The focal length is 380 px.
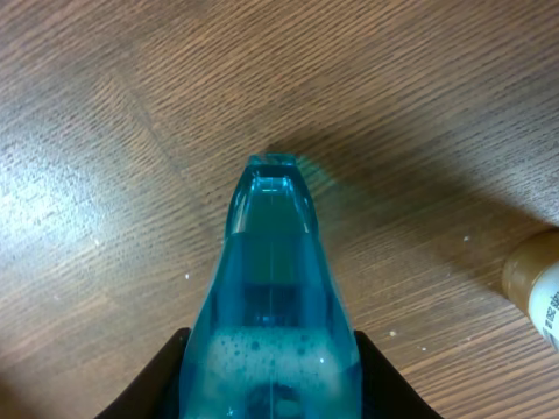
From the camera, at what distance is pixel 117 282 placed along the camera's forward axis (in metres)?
0.210

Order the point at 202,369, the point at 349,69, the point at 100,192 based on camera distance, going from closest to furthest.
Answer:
the point at 202,369, the point at 349,69, the point at 100,192

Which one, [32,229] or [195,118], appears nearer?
[195,118]

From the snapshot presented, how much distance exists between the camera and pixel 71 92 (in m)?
0.177

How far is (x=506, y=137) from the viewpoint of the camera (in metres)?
0.180

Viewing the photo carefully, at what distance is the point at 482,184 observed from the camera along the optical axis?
0.614ft

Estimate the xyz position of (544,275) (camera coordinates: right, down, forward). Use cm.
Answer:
(12.2, 3.0, 17.3)

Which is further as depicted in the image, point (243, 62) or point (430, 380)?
point (430, 380)

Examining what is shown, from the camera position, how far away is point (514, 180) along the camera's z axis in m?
0.186

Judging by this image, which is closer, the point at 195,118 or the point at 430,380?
the point at 195,118

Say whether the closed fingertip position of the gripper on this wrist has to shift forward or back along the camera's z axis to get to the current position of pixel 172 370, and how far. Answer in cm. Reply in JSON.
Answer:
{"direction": "back", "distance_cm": 2.6}

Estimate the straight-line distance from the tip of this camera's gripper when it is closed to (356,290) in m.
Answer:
0.121

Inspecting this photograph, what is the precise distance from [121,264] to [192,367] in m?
0.145

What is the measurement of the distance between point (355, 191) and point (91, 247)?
0.144 metres

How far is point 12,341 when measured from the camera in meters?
0.225

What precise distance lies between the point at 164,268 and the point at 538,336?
216 millimetres

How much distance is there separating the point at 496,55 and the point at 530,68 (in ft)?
0.056

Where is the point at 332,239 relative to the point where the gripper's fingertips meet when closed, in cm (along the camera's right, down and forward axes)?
(2.8, -1.9, 10.3)

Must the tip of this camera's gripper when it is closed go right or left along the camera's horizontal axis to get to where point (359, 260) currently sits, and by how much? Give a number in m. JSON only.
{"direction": "right", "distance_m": 0.043}

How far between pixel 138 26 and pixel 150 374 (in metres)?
0.155

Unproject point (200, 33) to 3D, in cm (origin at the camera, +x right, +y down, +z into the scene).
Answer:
(-3.5, -7.9, 16.8)

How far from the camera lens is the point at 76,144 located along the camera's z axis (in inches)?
7.30

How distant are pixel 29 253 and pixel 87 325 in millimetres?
52

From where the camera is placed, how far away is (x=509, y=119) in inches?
6.96

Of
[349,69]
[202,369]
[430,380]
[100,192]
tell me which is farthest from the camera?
[430,380]

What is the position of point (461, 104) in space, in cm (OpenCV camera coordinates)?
(8.5, -4.9, 17.5)

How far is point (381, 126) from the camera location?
17.9 cm
